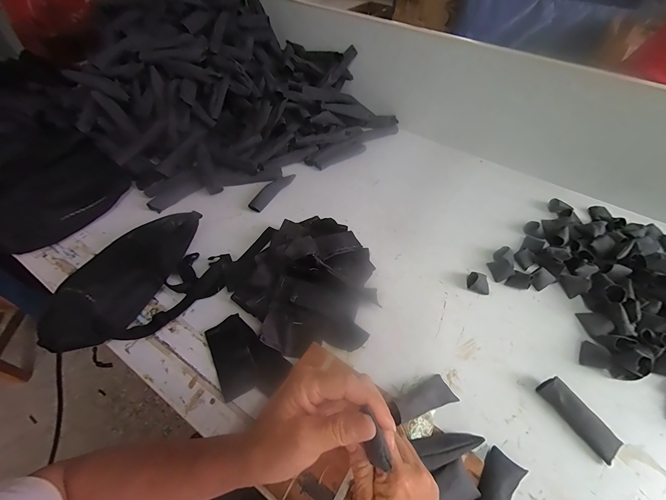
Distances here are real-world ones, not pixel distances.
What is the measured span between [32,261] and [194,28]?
62.8cm

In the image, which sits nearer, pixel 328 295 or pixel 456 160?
pixel 328 295

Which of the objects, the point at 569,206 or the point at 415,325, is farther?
the point at 569,206

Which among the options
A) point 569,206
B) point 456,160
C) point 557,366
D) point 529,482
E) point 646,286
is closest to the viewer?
point 529,482

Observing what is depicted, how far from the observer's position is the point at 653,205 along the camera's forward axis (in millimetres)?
639

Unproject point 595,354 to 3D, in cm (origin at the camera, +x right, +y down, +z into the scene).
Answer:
(42.4, 17.0, 46.4)

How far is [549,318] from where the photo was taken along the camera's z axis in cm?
50.6

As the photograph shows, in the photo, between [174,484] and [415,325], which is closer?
[174,484]

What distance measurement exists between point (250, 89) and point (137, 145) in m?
0.306

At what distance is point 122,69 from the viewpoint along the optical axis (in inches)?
26.80

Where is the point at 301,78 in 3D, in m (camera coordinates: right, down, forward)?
(-0.089, -0.490, 0.821)

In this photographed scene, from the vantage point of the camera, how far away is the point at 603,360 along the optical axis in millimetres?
456

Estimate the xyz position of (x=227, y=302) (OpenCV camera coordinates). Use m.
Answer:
(-0.184, 0.091, 0.499)

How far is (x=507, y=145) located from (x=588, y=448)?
2.216ft

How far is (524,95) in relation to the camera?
698 mm

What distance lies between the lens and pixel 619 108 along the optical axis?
0.626 metres

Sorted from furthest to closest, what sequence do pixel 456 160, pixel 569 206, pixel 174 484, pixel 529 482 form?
pixel 456 160
pixel 569 206
pixel 529 482
pixel 174 484

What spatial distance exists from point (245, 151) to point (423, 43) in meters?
0.543

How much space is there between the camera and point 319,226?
0.602 m

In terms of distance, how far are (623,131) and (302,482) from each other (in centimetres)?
92.1

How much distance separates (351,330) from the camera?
0.471 meters

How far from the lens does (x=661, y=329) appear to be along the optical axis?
47.8cm

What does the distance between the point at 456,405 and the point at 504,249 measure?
319 millimetres
